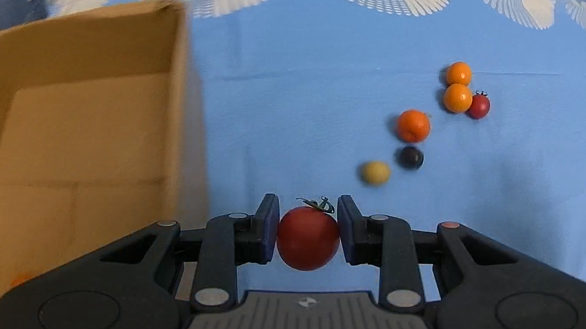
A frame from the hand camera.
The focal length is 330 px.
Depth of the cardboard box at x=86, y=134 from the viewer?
That's 11.5 in.
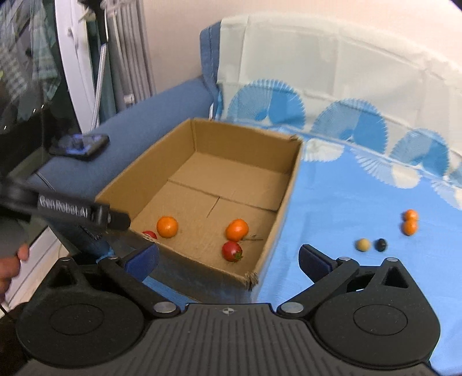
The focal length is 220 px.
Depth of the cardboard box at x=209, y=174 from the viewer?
That's 20.0 in.
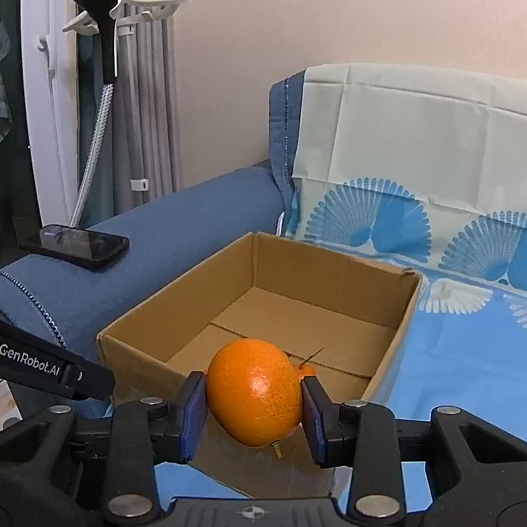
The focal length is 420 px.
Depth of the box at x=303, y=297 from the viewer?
That's 26.6 in.
